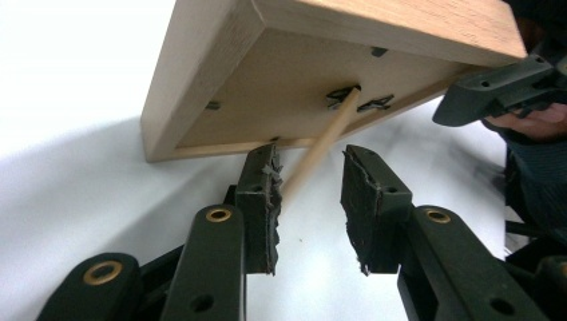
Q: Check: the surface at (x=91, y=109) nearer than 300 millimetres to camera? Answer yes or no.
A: Yes.
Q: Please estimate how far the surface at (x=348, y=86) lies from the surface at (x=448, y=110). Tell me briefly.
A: Approximately 45 millimetres.
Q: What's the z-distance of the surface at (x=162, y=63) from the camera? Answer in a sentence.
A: The camera is 111 millimetres from the surface at (x=162, y=63).
